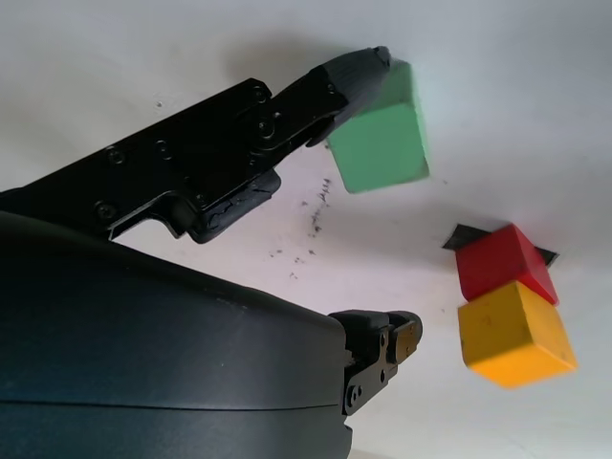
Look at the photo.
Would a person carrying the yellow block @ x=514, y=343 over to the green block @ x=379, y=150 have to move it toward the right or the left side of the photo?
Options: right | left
left

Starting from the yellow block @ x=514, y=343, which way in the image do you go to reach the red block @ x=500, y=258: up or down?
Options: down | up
up

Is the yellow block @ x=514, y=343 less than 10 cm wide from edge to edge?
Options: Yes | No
Yes

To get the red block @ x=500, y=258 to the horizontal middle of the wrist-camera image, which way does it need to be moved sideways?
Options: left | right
left

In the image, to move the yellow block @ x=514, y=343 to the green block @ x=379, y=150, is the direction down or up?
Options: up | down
up

